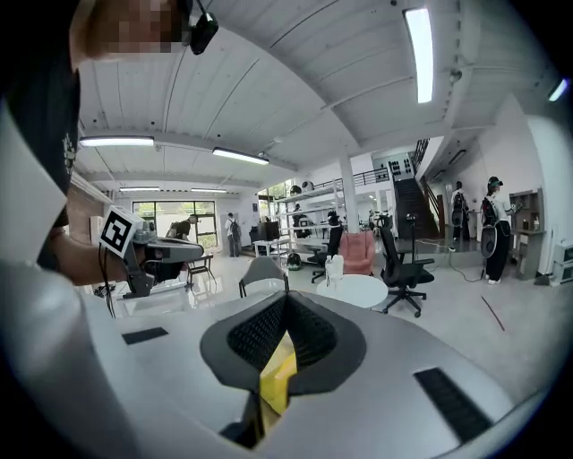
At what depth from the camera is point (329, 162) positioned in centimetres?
332.6

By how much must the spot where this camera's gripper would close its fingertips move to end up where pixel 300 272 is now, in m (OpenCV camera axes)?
(0.326, 1.032, 2.971)

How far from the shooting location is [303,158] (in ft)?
11.47

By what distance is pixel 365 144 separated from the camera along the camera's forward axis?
2538 mm

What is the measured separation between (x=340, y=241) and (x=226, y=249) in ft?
15.50

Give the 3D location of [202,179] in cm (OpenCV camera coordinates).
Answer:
(-266.8, -146.4, 379.7)

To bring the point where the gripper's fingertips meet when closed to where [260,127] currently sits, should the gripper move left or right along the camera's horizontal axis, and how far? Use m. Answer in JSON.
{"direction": "left", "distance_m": 0.470}

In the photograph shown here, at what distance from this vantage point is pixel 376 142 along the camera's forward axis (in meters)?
2.38

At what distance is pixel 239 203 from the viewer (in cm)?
552.4

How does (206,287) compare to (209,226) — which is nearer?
(206,287)

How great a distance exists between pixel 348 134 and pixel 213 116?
237.1 centimetres

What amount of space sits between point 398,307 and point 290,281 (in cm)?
191.0

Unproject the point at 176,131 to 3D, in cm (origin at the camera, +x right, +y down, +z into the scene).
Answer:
(-189.7, -163.0, 167.1)

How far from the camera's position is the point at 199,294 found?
93.52 inches

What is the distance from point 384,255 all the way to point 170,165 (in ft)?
15.71

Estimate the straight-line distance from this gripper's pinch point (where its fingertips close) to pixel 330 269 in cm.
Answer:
98.5

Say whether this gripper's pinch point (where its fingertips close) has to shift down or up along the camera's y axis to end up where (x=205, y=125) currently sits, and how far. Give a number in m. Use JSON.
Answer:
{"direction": "up", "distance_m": 1.728}

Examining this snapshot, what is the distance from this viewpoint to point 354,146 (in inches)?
107.33

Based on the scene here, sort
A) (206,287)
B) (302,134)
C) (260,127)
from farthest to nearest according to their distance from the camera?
(206,287)
(302,134)
(260,127)

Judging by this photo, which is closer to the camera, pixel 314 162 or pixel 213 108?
pixel 213 108

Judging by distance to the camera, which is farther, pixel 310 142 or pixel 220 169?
pixel 220 169

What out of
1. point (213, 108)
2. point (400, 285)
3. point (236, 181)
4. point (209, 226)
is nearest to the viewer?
point (400, 285)

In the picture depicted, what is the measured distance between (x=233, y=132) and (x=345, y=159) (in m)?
2.52

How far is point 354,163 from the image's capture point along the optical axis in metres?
7.48

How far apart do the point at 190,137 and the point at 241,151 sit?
1.17 meters

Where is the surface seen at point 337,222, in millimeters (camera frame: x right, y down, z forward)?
(891, -53, 2277)

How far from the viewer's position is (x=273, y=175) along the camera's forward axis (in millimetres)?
4594
